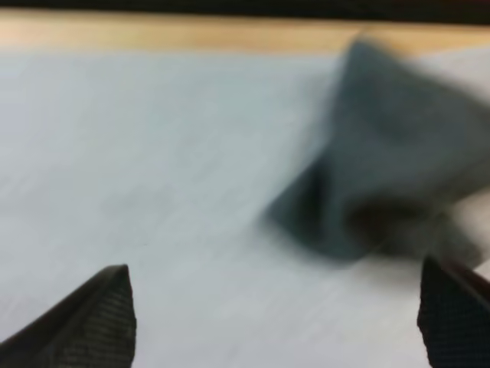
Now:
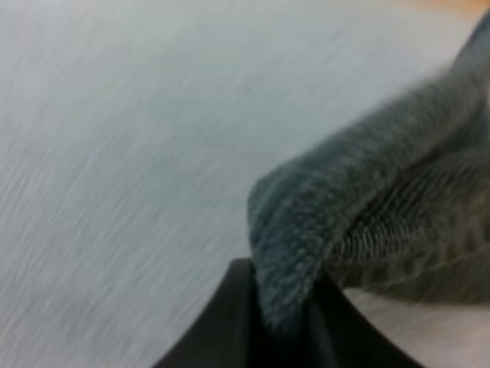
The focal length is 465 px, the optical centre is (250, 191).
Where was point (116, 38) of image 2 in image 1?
out of view
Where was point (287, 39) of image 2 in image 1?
[66, 149]
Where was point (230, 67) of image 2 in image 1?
[16, 194]
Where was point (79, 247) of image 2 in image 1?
out of view
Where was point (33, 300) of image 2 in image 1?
out of view
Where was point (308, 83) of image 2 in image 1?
[91, 192]
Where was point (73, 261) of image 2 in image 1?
out of view
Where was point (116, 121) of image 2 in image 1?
out of view
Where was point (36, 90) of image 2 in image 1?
out of view
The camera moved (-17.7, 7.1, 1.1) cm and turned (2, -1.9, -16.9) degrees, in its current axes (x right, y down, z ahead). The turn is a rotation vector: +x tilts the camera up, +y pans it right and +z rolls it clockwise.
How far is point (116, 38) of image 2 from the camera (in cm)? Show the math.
Match in image 1: out of view, so can't triangulate
Estimated depth ≈ 45.0 cm
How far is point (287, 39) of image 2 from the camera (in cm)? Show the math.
Match in image 1: (66, 149)
Lens distortion: small
With the camera's turn undone = (66, 149) rotated by (-2, 1.9, 16.9) degrees = (102, 117)
Disparity in x = 102 - 287 = -185 px
Pixels from centre = 102 - 250 = -148 px
Depth = (focal length * move right - pixels from centre * move ahead) / disparity = (465 * (-17.7) - (-148) * 1.1) / (-185) = (-8230.5 - (-162.8)) / (-185) = -8067.7 / (-185) = 43.6 cm
